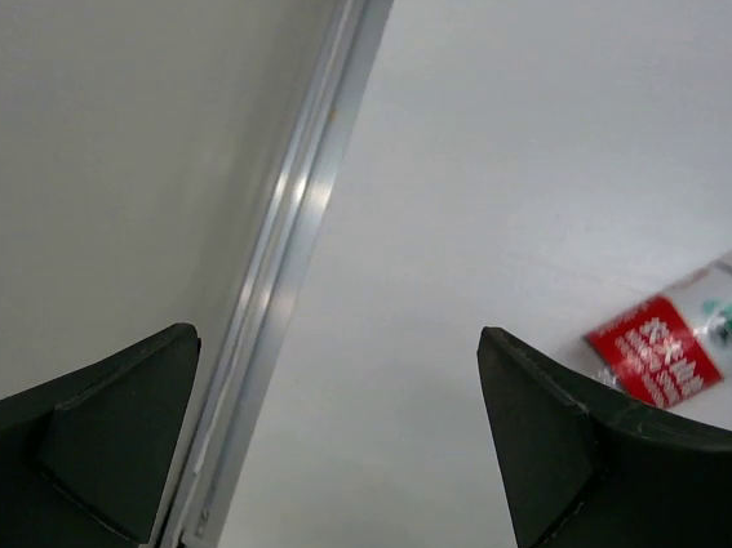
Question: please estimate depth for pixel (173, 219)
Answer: approximately 40.0cm

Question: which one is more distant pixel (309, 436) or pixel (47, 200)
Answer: pixel (309, 436)

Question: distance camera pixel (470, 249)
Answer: approximately 39.9cm

